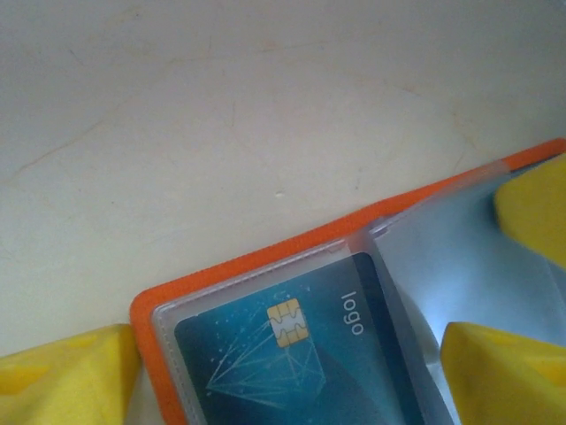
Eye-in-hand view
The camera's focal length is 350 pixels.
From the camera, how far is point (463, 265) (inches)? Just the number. 4.1
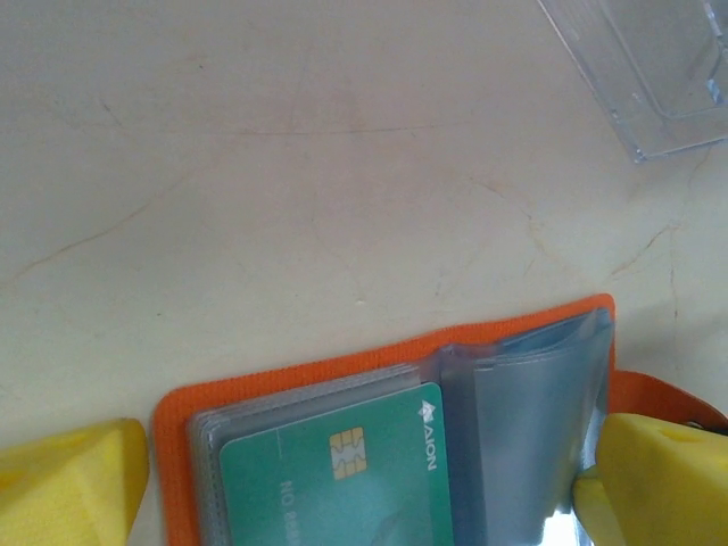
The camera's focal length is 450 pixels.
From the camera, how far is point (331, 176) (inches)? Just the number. 4.2
